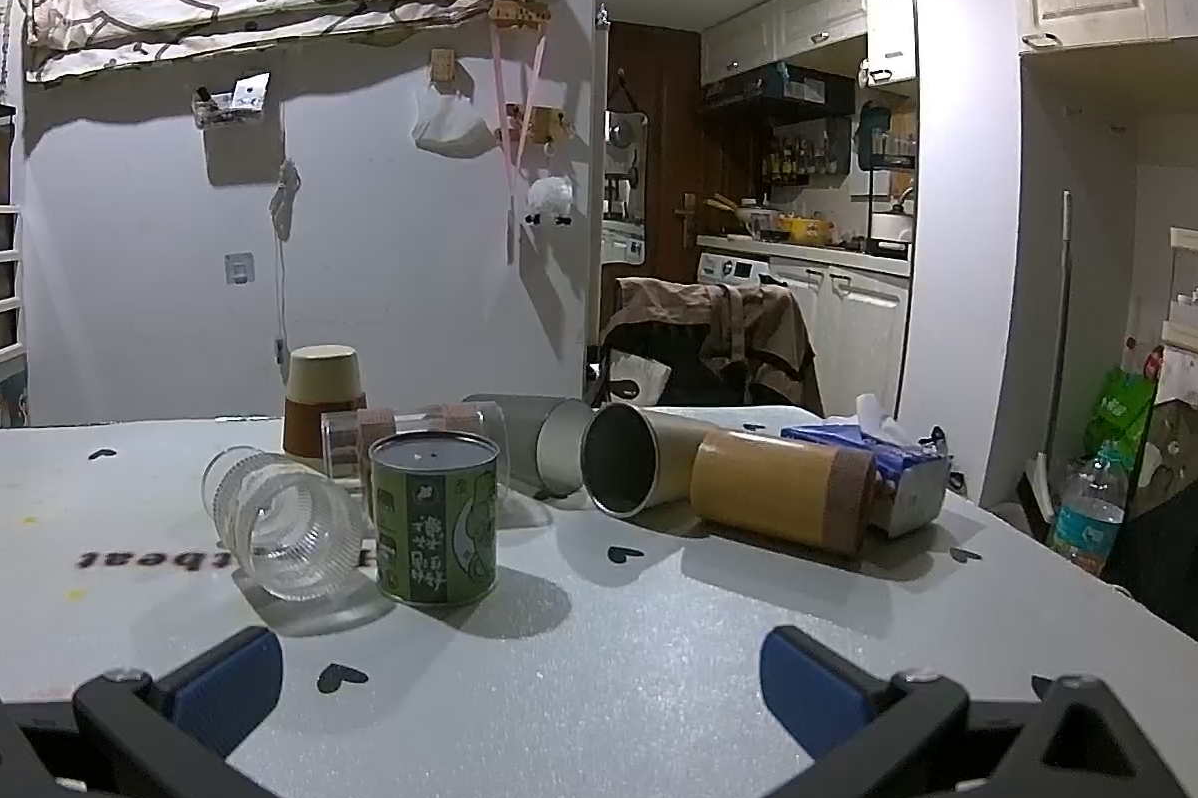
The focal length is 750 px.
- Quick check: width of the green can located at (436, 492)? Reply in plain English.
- Around 6.8 centimetres across.
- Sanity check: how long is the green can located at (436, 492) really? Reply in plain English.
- I make the green can located at (436, 492) about 10.0 centimetres.
